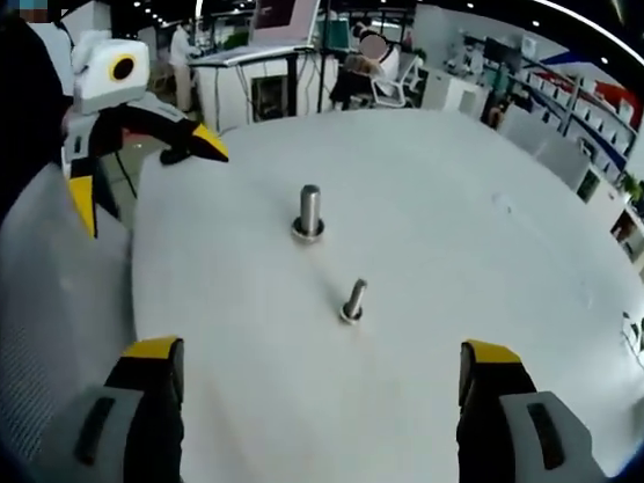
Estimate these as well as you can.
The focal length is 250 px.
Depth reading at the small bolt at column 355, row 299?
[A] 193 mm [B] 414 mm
[A] 193 mm
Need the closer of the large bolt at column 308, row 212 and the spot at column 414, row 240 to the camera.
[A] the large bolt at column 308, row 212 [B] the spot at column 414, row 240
[A] the large bolt at column 308, row 212
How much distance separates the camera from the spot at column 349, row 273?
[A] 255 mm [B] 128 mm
[A] 255 mm
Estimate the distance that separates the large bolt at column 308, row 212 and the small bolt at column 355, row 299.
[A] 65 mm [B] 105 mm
[B] 105 mm
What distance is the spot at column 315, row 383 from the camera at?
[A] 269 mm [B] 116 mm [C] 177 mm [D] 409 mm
[C] 177 mm
